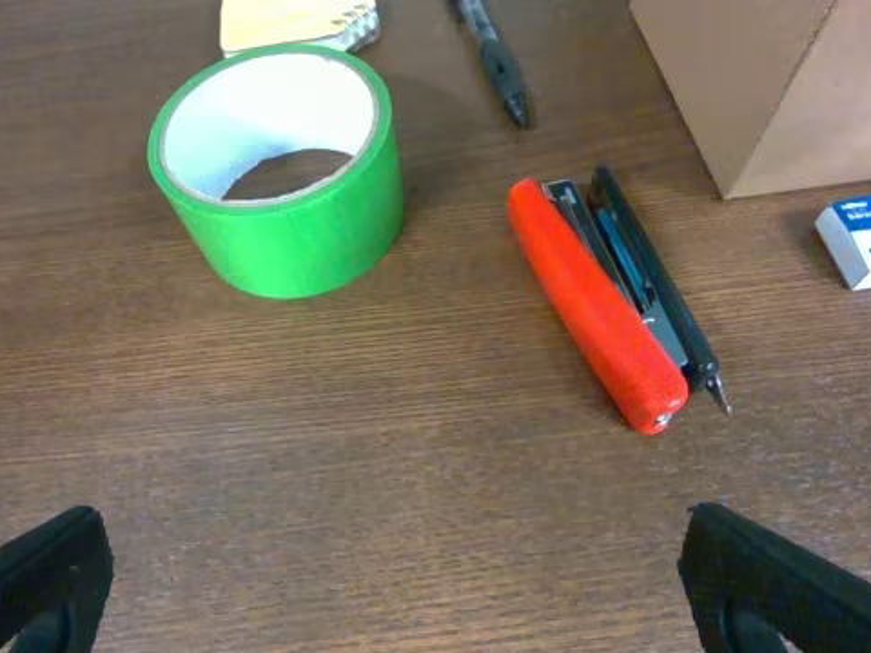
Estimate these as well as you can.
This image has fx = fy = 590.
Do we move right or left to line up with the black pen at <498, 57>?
right
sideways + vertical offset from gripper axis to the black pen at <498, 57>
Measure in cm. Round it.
right by 4 centimetres / up by 7 centimetres
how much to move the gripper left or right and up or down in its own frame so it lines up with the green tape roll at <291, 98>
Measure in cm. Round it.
left by 5 centimetres / up by 5 centimetres
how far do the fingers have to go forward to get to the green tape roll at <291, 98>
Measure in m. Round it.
~0.19 metres
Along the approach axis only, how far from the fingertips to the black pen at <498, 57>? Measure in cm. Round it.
~24 centimetres
